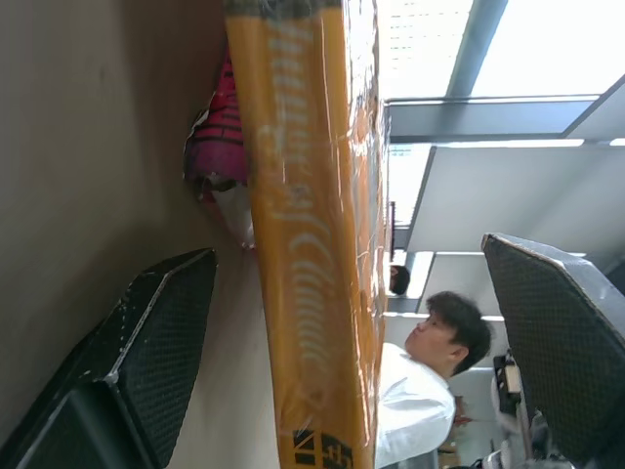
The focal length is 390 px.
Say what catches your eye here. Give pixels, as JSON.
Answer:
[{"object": "white shirt", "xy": [421, 390]}]

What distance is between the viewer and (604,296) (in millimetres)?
64

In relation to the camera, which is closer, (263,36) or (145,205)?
(263,36)

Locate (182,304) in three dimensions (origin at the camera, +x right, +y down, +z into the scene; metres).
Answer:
(-0.026, 0.014, 0.076)

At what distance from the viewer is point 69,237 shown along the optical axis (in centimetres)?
7.1

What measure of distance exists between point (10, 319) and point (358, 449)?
82 mm

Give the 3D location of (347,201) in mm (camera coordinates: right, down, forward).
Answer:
(7, -7, 74)

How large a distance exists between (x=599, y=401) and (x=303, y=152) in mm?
64

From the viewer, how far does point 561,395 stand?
7.0 centimetres

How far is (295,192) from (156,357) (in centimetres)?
3.9

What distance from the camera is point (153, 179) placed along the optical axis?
0.091 meters

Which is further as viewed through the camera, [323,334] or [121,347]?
[323,334]

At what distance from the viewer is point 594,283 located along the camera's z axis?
0.217ft

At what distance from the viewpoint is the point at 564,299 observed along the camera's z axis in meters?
0.067

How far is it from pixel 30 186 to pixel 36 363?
31 mm

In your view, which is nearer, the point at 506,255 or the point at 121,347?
the point at 121,347

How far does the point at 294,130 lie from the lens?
0.069m

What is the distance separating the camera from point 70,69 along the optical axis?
68 millimetres
